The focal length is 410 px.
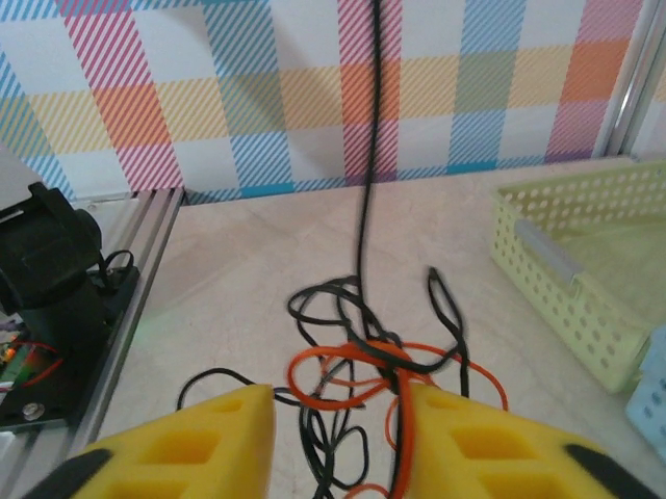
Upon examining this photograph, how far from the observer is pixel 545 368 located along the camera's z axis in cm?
33.6

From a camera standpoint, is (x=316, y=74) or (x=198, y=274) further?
(x=316, y=74)

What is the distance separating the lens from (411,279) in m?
0.438

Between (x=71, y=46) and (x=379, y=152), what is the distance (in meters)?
0.450

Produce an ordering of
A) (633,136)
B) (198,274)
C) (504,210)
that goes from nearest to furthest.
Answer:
1. (504,210)
2. (198,274)
3. (633,136)

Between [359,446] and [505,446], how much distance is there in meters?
0.247

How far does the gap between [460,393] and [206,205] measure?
43.8 centimetres

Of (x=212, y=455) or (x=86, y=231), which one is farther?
(x=86, y=231)

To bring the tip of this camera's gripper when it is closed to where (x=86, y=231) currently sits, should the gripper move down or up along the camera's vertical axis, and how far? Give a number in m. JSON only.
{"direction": "up", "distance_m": 0.051}

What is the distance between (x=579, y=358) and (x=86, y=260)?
16.34 inches

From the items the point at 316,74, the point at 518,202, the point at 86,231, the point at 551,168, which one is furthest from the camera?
the point at 551,168

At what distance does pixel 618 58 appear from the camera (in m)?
0.618

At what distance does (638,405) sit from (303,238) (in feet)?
1.189

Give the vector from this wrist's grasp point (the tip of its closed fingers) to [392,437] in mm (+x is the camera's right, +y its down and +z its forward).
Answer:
(46, 101, 205)

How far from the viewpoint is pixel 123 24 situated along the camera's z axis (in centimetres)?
51.7

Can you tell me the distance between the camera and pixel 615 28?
1.941 feet

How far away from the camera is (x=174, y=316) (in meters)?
0.416

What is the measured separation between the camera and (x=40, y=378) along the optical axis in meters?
0.347

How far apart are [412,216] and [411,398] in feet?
1.552

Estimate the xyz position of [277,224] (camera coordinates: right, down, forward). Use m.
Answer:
(-0.068, -0.036, 0.549)

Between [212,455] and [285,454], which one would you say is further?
[285,454]

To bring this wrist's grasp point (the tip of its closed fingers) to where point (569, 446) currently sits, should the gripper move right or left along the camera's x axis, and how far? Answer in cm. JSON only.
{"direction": "right", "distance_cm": 3.6}

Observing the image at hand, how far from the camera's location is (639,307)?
37.8cm

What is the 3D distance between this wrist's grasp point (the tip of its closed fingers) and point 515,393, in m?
0.280

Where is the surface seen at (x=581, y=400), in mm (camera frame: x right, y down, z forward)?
(194, 115, 310)

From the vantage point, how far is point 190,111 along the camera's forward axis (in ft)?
1.934

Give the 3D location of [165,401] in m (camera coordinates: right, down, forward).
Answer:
(-0.134, 0.125, 0.336)
